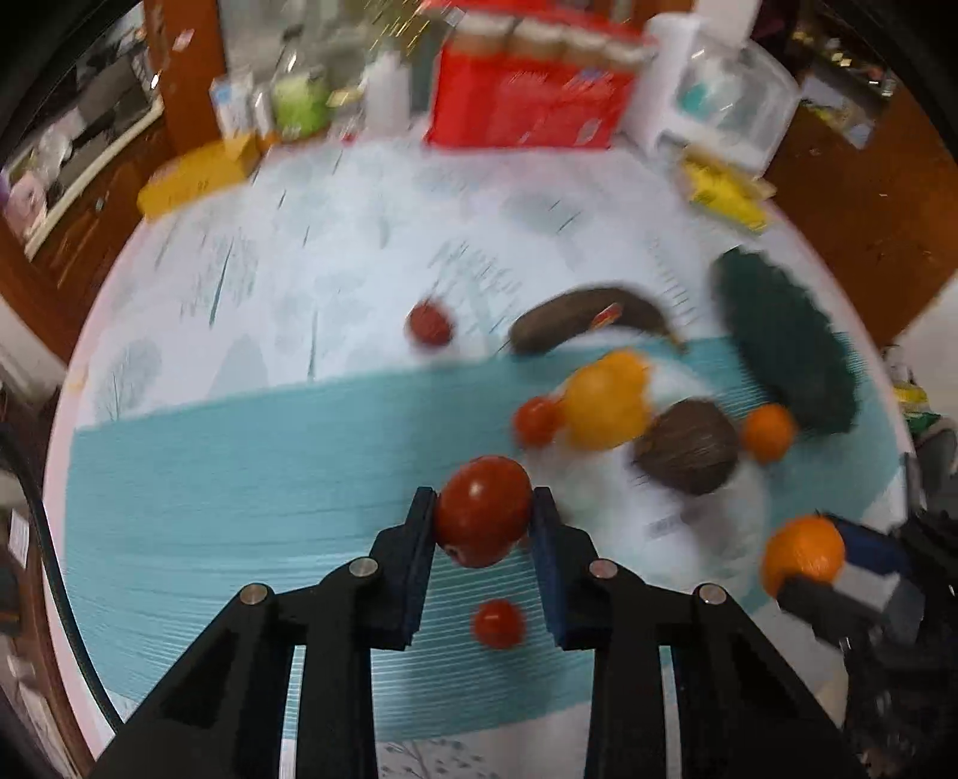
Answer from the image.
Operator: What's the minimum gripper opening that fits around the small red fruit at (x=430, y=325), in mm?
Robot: 27 mm
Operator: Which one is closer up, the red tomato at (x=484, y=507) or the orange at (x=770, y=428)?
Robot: the red tomato
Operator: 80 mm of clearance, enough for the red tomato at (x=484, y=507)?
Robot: yes
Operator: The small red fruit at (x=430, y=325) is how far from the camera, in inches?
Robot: 9.2 in
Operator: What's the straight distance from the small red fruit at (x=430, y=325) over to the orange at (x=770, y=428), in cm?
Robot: 26.2 cm
